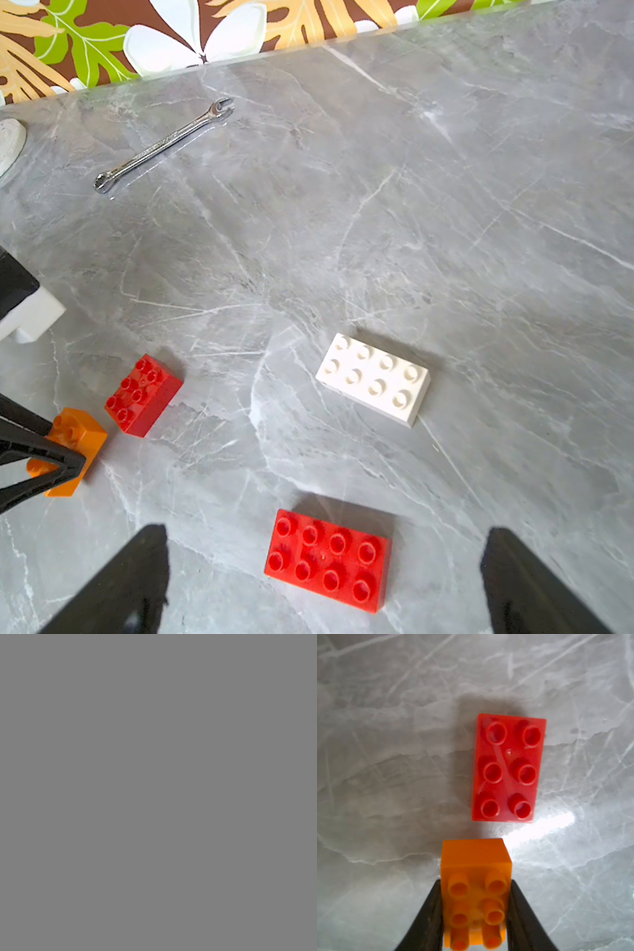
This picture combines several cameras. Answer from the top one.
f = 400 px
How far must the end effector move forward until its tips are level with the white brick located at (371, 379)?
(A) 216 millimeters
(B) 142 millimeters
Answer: (B) 142 millimeters
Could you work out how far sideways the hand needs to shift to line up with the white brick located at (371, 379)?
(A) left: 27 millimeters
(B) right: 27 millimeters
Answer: (B) right: 27 millimeters
